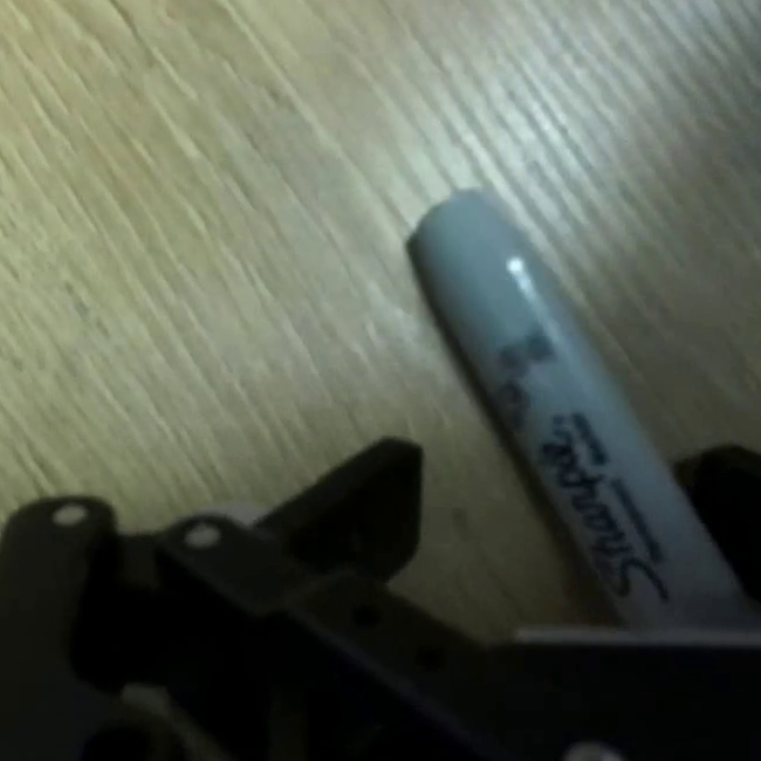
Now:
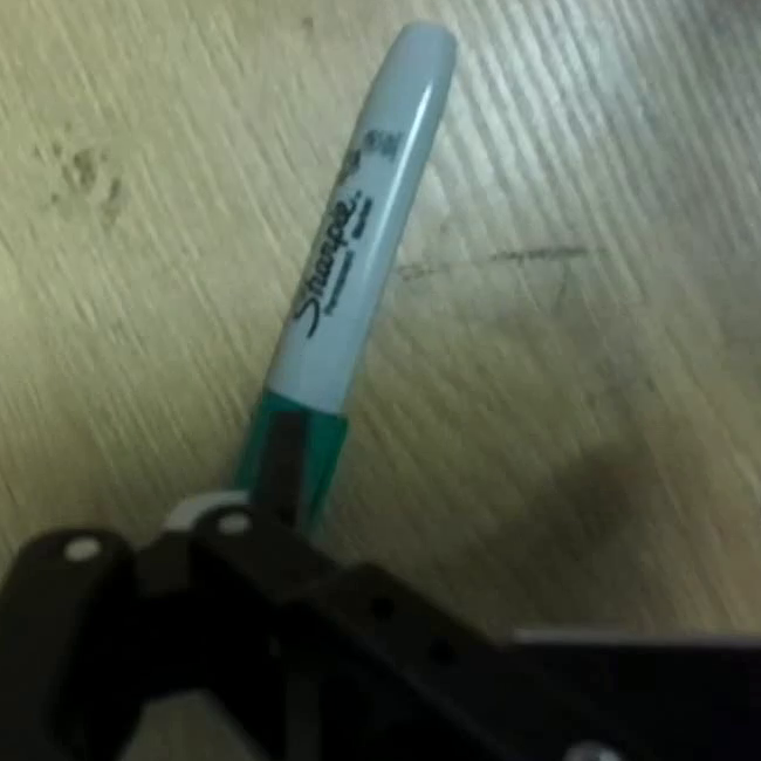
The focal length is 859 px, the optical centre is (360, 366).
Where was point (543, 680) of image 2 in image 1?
on the gripper
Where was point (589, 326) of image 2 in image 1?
out of view
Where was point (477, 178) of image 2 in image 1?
hidden
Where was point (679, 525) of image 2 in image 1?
out of view
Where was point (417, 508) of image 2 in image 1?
out of view
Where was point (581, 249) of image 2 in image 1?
out of view
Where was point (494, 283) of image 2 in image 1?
out of view
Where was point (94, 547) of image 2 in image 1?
on the gripper
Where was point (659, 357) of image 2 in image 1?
out of view
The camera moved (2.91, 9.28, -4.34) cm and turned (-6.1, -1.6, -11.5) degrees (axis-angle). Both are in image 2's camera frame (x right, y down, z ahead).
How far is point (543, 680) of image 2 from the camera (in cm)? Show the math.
In image 1: it moves with the camera, so can't triangulate
Depth by eye ≈ 8.0 cm
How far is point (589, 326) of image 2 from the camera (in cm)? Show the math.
In image 1: out of view, so can't triangulate
Depth by eye ≈ 19.8 cm
